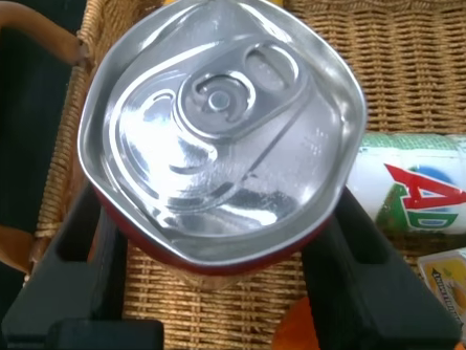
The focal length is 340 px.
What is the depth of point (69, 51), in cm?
17.8
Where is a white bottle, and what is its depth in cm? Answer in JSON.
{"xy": [438, 183], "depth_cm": 15.5}
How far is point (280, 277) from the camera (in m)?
0.195
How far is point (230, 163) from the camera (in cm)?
8.3
